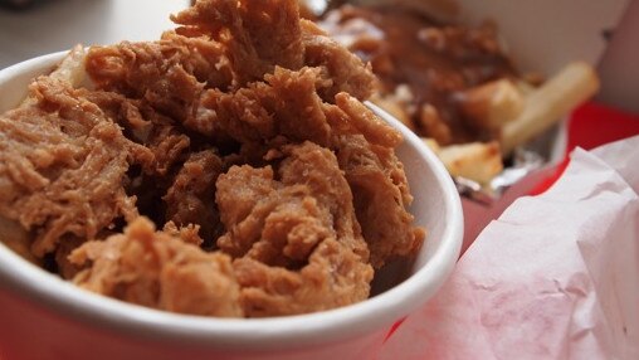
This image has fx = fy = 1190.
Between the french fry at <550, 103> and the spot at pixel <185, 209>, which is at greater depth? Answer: the french fry at <550, 103>
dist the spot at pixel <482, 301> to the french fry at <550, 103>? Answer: 22.7 centimeters
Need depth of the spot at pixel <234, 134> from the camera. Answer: 26.6 centimeters
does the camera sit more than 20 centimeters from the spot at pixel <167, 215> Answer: yes
